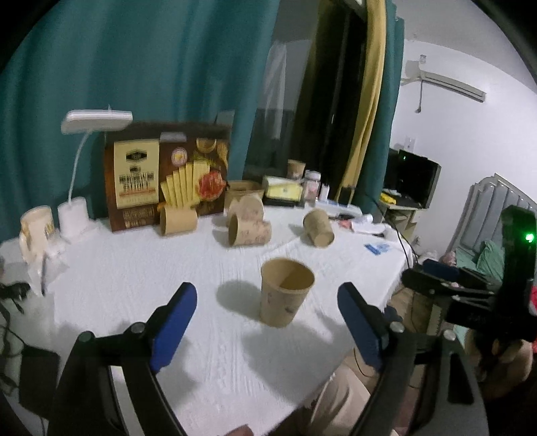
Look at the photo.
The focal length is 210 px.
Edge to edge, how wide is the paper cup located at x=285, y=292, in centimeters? Probably around 6.0 cm.
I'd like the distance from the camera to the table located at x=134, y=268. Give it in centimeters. It's roughly 32.5 cm from the lens.
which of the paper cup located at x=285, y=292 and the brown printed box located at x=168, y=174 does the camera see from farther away The more distant is the brown printed box.
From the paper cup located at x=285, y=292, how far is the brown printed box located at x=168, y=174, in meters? About 0.394 m.
